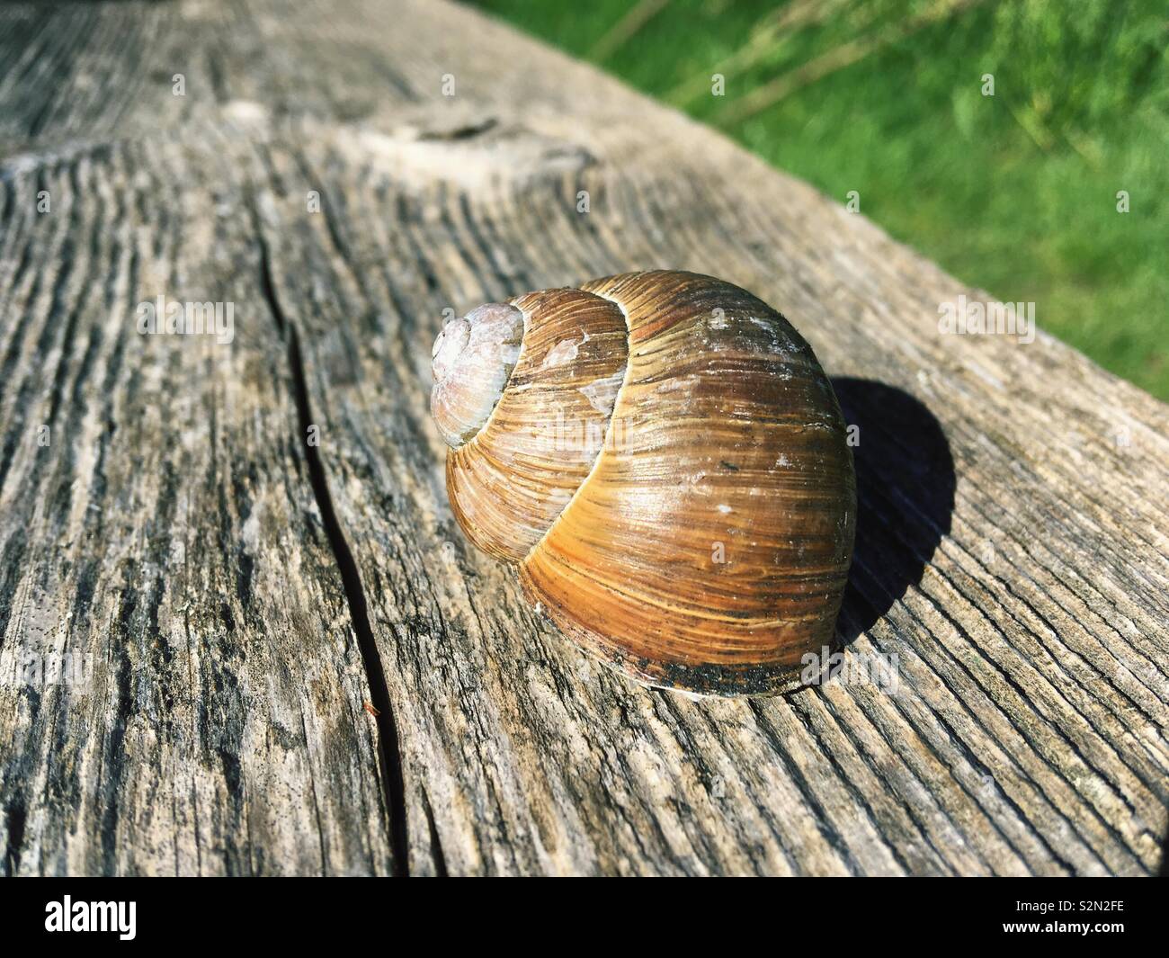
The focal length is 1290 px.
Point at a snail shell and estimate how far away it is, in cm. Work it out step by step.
Position in the image: (655, 475)
Edges: (487, 307), (831, 647)
Size in pixels = √((831 - 487)² + (647 - 307)²) = 484 px
Real size ≈ 4.0 cm
Distance = focal length · real size / size in pixels = 1290 · 4.0 / 484 = 10.7 cm
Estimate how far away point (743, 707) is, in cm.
10.8
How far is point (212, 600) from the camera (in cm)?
11.4
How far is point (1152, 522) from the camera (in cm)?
12.0
